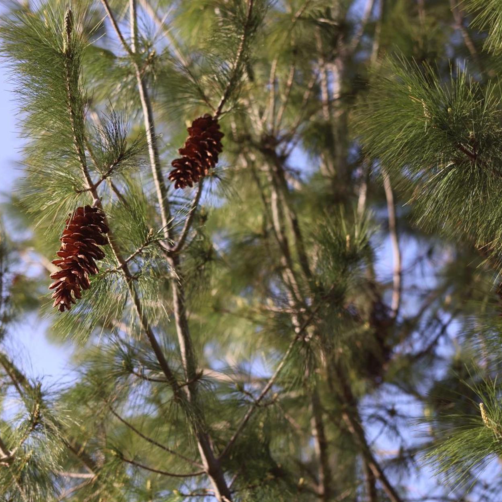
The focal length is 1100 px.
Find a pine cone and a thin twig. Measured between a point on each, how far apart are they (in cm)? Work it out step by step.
Pine cone: at (77, 255), depth: about 137.3 cm
Thin twig: at (395, 247), depth: about 247.3 cm
Difference in the image plane: about 56.8 cm
Depth difference = 247.3 - 137.3 = 110.0 cm
Straight-line distance = sqrt(difference in the image plane^2 + depth difference^2) = sqrt(56.8^2 + 110.0^2) = 123.8 cm
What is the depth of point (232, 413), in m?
1.74
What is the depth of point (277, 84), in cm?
212.3
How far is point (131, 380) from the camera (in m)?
1.60
